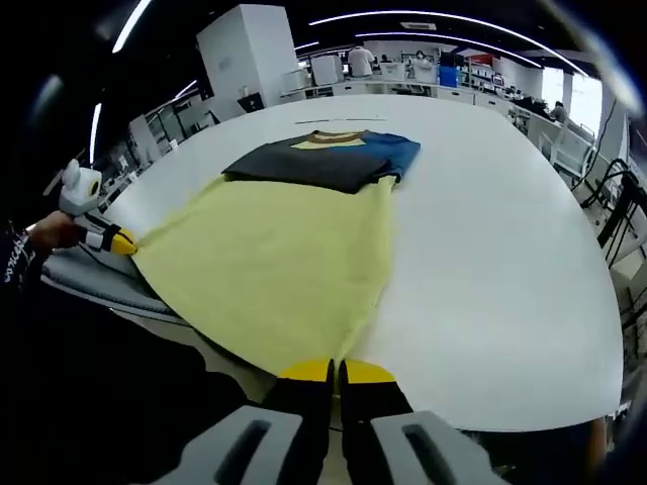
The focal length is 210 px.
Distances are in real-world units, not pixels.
* **dist pixel column 413, row 222 to pixel column 456, row 220:** 0.048 m.
* **pixel column 194, row 126 vs pixel column 388, row 174 closest:** Pixel column 388, row 174.
* **distance camera to pixel column 413, row 222:** 0.197 m.
* **Euclidean distance pixel column 194, row 126 to pixel column 388, row 174:** 6.756 m.
